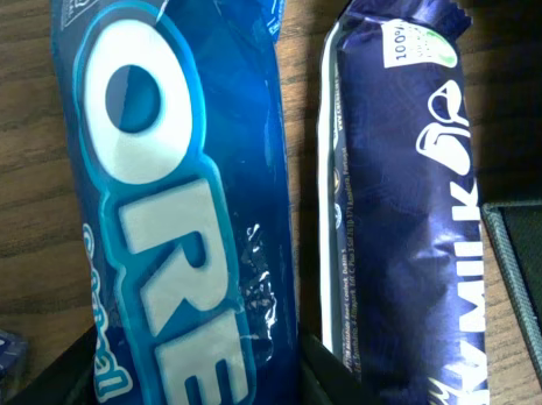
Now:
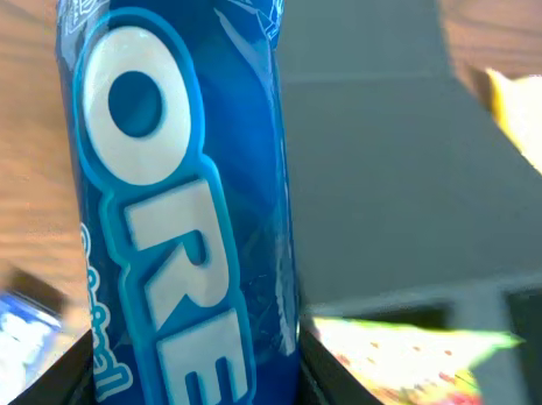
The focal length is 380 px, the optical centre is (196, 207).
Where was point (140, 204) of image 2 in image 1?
moved
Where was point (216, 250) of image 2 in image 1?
moved
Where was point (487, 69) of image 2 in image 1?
out of view
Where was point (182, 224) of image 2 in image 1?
moved
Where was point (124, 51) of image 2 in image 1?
moved
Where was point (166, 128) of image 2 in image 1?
moved
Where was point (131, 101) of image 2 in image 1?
moved
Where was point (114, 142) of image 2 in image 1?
moved
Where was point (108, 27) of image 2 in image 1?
moved
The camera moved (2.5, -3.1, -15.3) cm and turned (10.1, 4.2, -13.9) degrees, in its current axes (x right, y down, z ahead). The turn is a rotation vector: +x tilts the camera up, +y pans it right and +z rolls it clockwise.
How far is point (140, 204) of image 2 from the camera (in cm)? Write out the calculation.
Match in image 1: it moved, so can't triangulate
Estimated depth ~ 6.8 cm
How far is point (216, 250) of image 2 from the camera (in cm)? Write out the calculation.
Match in image 1: it moved, so can't triangulate
Estimated depth ~ 6.9 cm
